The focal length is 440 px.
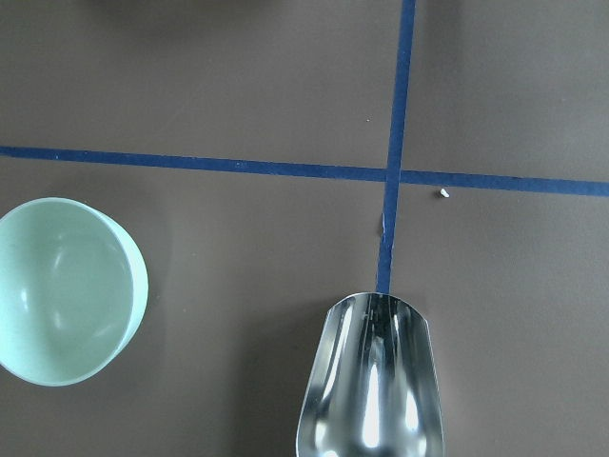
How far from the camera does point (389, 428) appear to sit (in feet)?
0.991

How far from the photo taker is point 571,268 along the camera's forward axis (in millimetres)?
312

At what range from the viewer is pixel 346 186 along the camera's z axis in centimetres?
34.0

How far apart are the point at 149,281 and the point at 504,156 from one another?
29.5 cm

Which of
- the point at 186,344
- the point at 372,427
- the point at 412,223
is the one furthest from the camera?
the point at 186,344

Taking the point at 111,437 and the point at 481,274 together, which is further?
the point at 111,437

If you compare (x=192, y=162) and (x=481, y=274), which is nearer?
(x=481, y=274)

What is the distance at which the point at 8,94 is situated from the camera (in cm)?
39.3

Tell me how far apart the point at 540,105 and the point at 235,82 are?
232 mm

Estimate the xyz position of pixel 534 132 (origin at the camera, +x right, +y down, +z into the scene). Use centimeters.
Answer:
(16.5, -6.8, 31.8)

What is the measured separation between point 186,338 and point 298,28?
0.265 meters

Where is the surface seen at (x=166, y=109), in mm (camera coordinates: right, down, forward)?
(-116, -98, 367)

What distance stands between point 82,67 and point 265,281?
0.245 meters

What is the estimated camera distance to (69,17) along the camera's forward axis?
0.385m

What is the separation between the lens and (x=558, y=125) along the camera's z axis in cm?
31.6

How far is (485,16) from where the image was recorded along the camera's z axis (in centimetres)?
32.6

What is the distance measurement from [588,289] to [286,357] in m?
0.224

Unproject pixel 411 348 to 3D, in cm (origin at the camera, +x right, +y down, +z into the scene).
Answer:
(7.5, 8.6, 31.1)

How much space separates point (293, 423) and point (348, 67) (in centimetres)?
28.0

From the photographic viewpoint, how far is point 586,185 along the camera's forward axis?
12.27 inches

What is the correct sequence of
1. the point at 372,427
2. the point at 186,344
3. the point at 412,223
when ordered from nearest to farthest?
the point at 372,427 < the point at 412,223 < the point at 186,344

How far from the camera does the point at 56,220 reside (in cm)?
35.0

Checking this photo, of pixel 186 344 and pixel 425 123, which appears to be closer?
pixel 425 123
